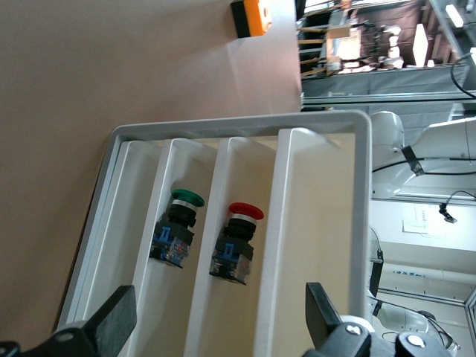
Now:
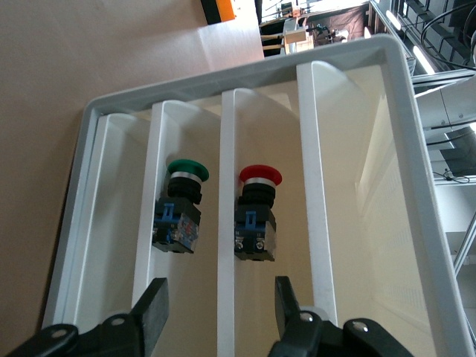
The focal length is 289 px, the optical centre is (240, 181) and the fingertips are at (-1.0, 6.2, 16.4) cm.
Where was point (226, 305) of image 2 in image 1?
[196, 317]
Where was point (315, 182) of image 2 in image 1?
[274, 236]
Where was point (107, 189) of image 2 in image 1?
[123, 201]
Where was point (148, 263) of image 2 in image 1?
[144, 272]
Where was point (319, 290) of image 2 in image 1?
[261, 324]
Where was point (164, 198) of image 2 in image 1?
[164, 221]
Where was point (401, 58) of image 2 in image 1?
[368, 135]
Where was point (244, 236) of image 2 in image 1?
[221, 263]
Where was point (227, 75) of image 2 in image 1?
[226, 125]
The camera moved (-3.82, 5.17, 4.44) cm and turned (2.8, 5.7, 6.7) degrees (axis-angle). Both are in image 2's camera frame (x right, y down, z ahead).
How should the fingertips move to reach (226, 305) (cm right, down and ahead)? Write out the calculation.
Match in image 1: (196, 317)
Lens distortion: small
Without the rotation = (196, 317) rotated by (-2.8, -5.7, -6.7) degrees = (182, 343)
Parallax in x = 182 − 226 = -44 px
Pixels from centre = 182 − 240 = -58 px
Depth = (focal length × move right − pixels from centre × move ahead) ÷ parallax = (289 × (-3.82) − (-58) × 4.44) ÷ (-44) = (-1103.98 − (-257.52)) ÷ (-44) = -846.46 ÷ (-44) = 19.2 cm
Right of the camera = (x − centre x) × depth ÷ focal length = (226 − 240) × 19.2 ÷ 289 = -0.9 cm
Down from the camera = (y − centre y) × depth ÷ focal length = (305 − 181) × 19.2 ÷ 289 = 8.2 cm
Offset = (right, down, depth) − fingertips = (-0.9, 8.2, 19.2) − (-1.0, 6.2, 16.4) = (0.1, 2.0, 2.8) cm
Would closing now pinch that exact spot? no
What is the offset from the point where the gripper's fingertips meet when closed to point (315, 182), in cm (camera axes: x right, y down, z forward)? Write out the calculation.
Match in image 1: (274, 236)
Lens distortion: small
Without the rotation = (274, 236) rotated by (-2.8, -5.7, -6.7) degrees = (252, 248)
Parallax in y = 248 − 182 = 66 px
Pixels from centre = 248 − 181 = 67 px
Depth = (focal length × move down − pixels from centre × move ahead) ÷ parallax = (289 × 5.17 − 67 × 4.44) ÷ 66 = (1494.13 − 297.48) ÷ 66 = 1196.65 ÷ 66 = 18.1 cm
Right of the camera = (x − centre x) × depth ÷ focal length = (315 − 240) × 18.1 ÷ 289 = 4.7 cm
Down from the camera = (y − centre y) × depth ÷ focal length = (182 − 181) × 18.1 ÷ 289 = 0.1 cm
Offset = (right, down, depth) − fingertips = (4.7, 0.1, 18.1) − (-1.0, 6.2, 16.4) = (5.7, -6.1, 1.7) cm
Would closing now pinch that exact spot? no
